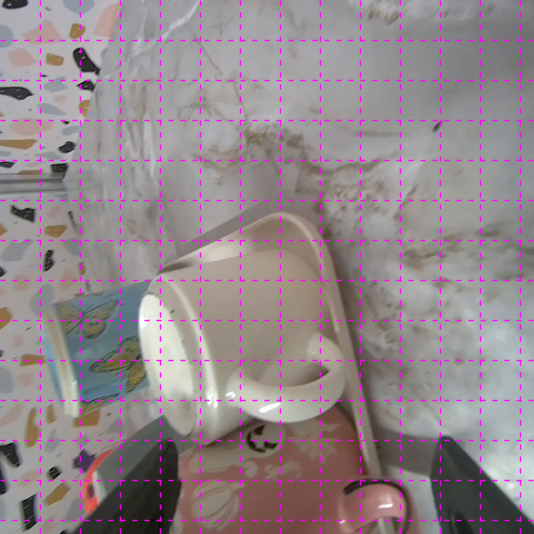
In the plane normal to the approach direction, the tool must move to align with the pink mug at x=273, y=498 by 1.5 cm to the left and 7.0 cm down.
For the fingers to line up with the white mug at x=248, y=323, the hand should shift 2.8 cm to the left.
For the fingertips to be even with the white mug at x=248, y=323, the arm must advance 7.0 cm.
